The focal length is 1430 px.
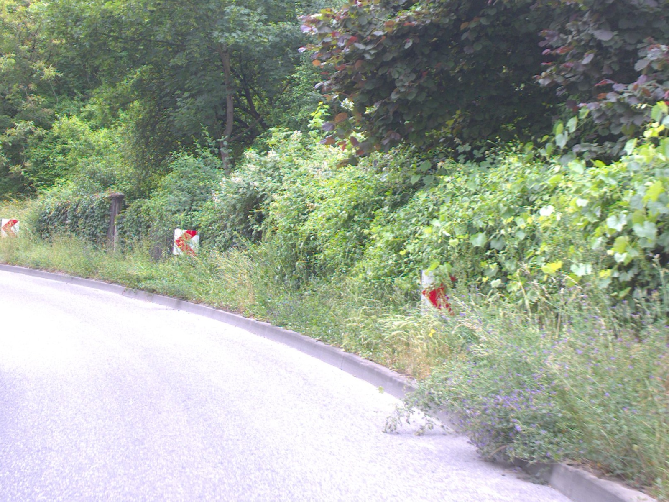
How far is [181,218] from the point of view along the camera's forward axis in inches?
1132

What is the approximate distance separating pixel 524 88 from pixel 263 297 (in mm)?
5878

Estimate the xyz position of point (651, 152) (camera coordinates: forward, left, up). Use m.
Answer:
(11.24, -2.48, 0.76)

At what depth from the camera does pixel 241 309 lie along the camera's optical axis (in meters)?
21.5

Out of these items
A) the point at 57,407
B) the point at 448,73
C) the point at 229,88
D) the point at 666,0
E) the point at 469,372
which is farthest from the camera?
the point at 229,88

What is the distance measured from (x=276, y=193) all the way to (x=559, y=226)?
11.2 m

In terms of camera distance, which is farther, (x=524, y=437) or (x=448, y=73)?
(x=448, y=73)

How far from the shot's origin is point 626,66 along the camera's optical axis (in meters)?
13.0

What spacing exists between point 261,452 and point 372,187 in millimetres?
8857

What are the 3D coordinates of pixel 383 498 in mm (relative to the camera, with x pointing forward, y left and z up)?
(8242, -282, -1415)

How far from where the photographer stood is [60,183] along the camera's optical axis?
155ft

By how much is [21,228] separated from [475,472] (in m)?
32.0

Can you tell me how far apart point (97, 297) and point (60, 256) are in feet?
26.3

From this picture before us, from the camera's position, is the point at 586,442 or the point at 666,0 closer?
the point at 586,442

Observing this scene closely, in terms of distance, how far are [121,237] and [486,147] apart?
18.1 meters

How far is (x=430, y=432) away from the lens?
10767mm

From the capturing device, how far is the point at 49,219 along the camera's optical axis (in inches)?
1493

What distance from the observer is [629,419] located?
755 centimetres

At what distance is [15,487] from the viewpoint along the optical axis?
27.9 ft

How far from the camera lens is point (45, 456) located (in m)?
9.67

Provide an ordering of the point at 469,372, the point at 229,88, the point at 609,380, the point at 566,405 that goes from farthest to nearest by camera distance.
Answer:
the point at 229,88 > the point at 469,372 > the point at 566,405 > the point at 609,380

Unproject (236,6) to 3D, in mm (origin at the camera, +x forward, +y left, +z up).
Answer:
(29669, 2022, 5021)

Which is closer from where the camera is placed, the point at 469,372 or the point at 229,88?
the point at 469,372
